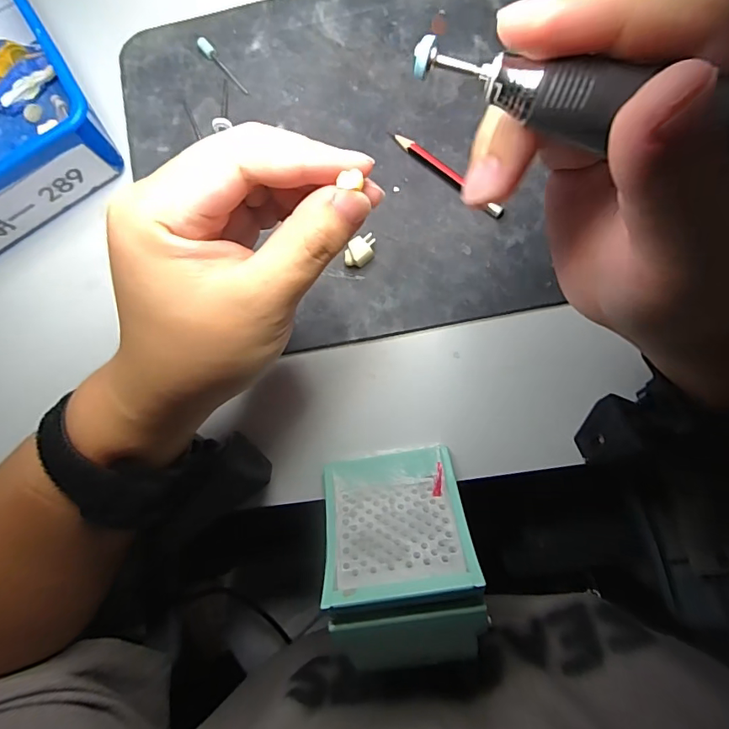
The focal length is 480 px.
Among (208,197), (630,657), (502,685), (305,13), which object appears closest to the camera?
(208,197)

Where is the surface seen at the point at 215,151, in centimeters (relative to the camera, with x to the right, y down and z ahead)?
(-4.9, -7.0, 15.6)

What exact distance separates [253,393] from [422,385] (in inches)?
4.03

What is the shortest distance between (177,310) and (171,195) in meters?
0.038

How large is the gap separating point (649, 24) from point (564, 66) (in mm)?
18

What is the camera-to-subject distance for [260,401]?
28.7 cm

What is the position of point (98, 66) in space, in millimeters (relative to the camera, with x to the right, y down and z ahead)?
(-190, -212, 338)

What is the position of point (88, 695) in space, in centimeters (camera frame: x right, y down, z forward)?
(-15.5, 18.6, 26.7)

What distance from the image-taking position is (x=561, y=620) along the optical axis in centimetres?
28.2

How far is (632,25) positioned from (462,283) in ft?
0.623

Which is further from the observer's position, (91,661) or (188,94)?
(188,94)

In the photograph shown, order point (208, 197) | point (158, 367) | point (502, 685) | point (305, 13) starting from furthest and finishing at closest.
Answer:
point (305, 13) → point (502, 685) → point (158, 367) → point (208, 197)

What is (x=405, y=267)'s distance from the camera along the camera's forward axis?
11.74 inches

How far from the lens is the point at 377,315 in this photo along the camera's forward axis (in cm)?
29.5

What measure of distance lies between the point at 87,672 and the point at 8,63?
384 mm

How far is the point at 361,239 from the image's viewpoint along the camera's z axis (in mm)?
289

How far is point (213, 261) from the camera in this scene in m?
0.170

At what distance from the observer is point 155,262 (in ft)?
0.529

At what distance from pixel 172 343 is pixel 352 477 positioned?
0.482 feet

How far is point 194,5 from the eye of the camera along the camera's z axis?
36.4cm

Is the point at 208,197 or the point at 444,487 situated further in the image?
the point at 444,487

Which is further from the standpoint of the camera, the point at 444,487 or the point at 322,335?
the point at 322,335

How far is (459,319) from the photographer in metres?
0.292
